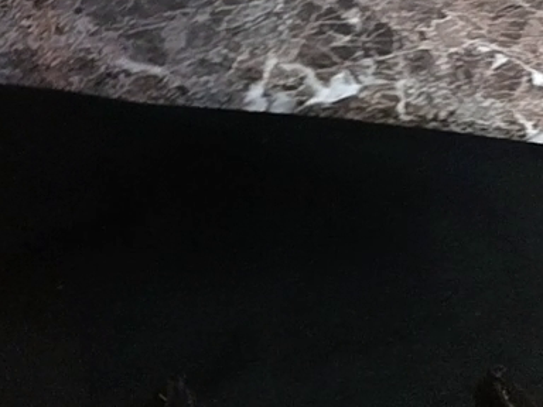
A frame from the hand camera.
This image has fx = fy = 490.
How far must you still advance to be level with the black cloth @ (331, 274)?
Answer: 6.4 cm.
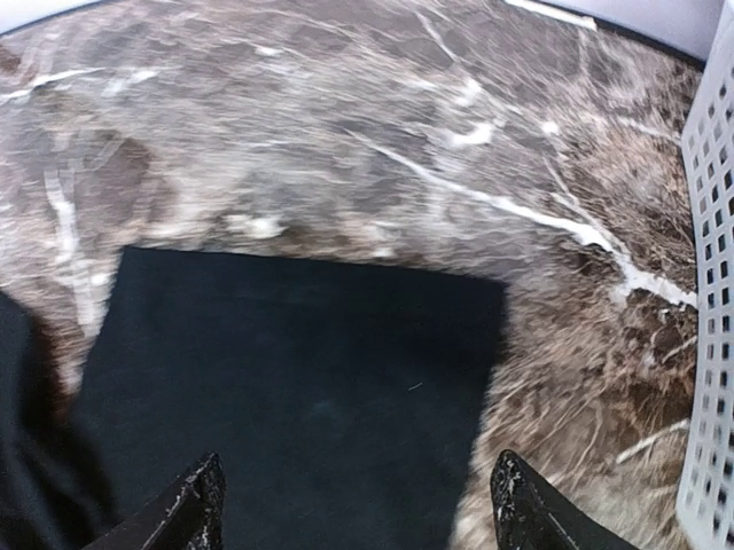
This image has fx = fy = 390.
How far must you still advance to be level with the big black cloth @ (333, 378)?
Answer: 6.4 cm.
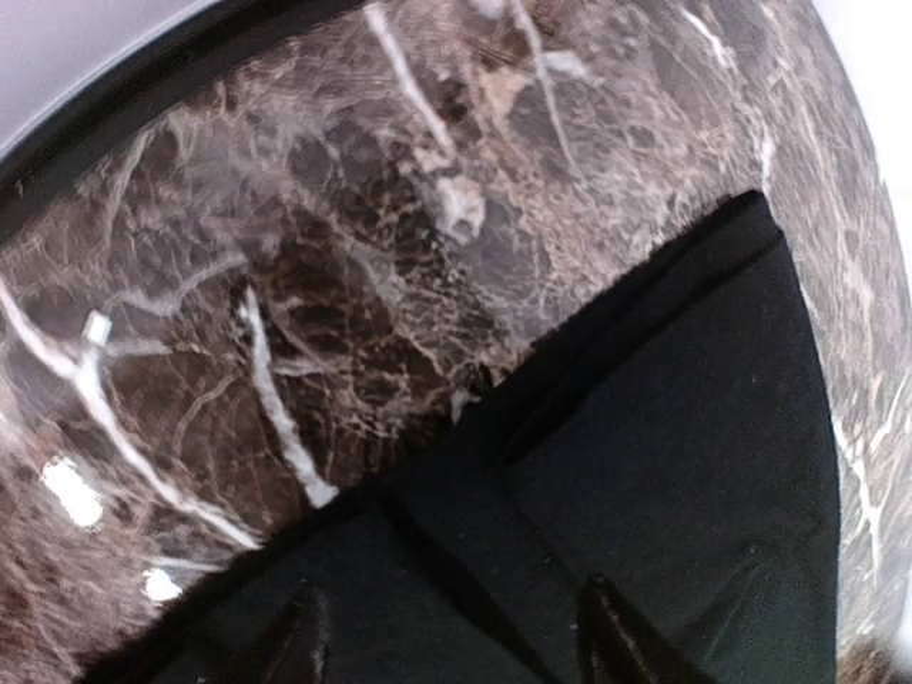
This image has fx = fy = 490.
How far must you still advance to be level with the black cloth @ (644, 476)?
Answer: 5.2 cm.
